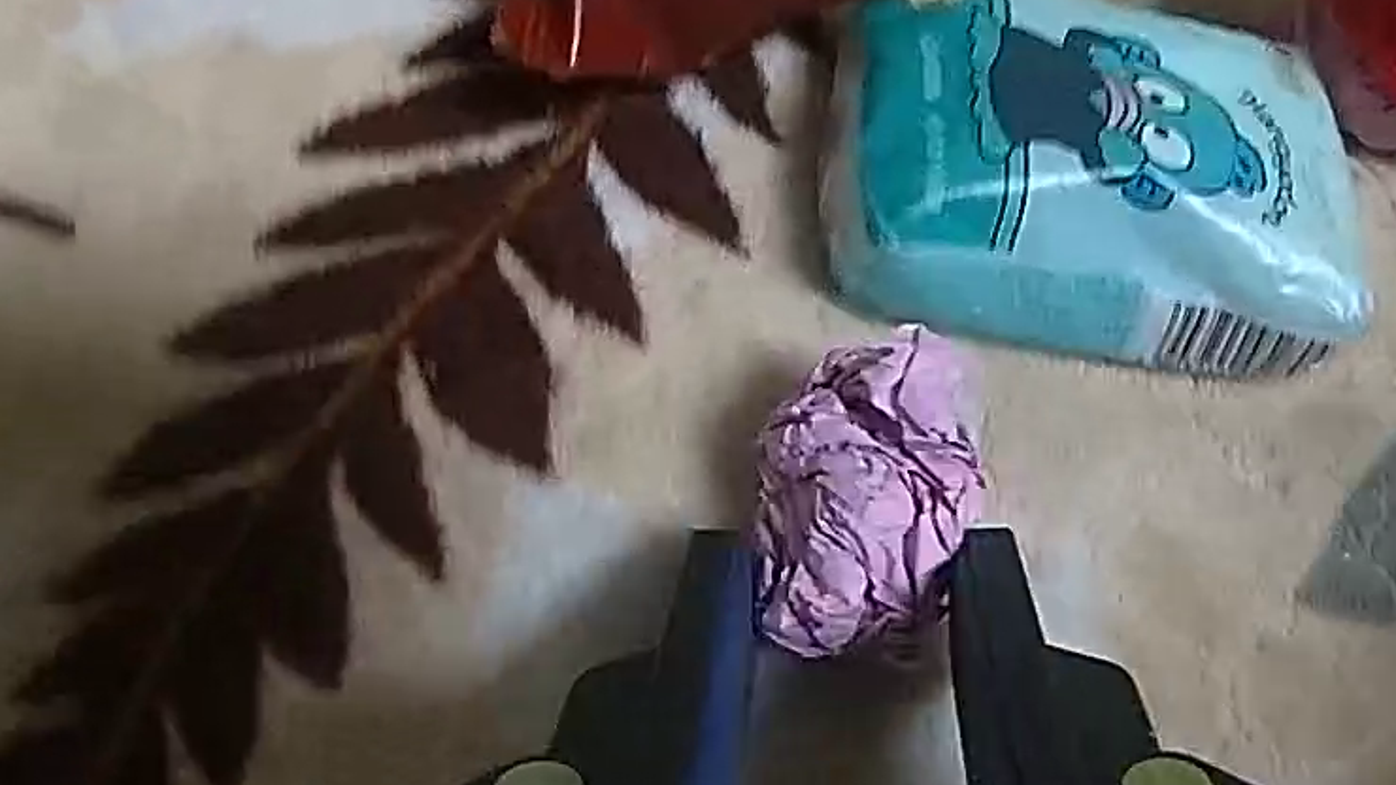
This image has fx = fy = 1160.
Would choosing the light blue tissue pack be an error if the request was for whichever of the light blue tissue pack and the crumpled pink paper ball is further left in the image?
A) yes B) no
A)
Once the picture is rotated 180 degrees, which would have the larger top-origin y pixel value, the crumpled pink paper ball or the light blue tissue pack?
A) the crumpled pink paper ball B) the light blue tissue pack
B)
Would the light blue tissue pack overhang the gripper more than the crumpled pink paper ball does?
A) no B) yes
B)
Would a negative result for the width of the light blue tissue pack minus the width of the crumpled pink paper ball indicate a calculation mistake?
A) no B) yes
B)
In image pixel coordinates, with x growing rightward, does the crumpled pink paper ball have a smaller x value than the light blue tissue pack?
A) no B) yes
B)
